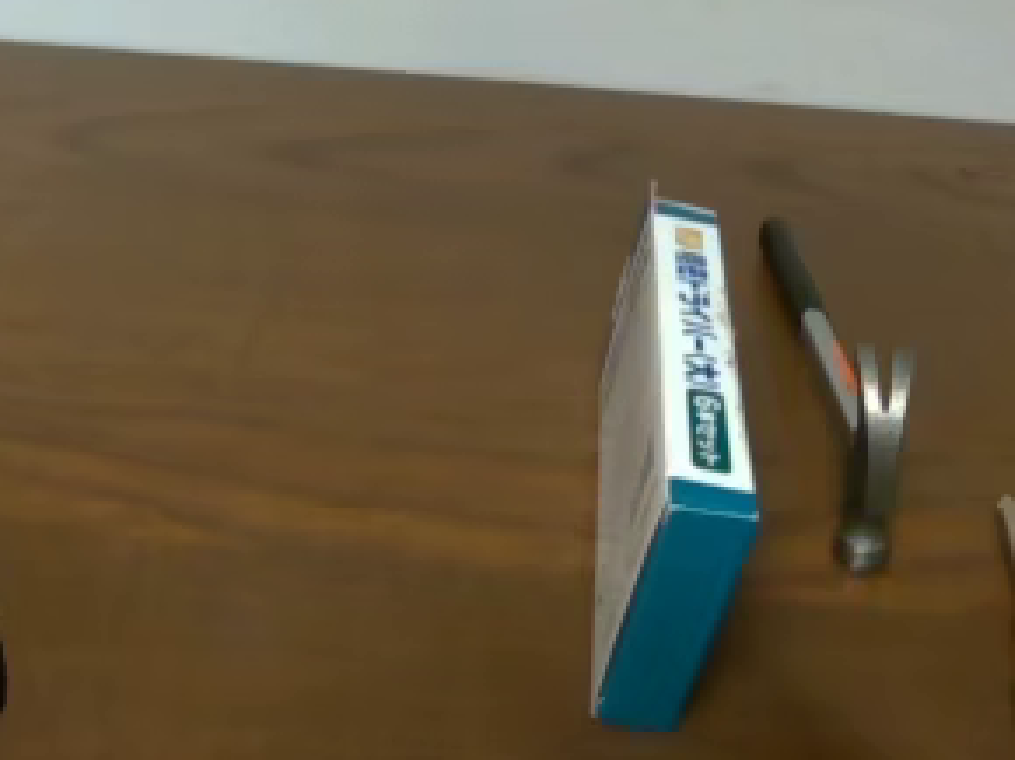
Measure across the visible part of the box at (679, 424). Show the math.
Physical span ≈ 13.9 cm
Edges: (672, 727), (685, 206)
Span in the image = √((685 − 672)² + (727 − 206)²) = 521 px
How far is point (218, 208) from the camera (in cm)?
48.2
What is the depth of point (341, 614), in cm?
30.2
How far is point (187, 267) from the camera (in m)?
0.440
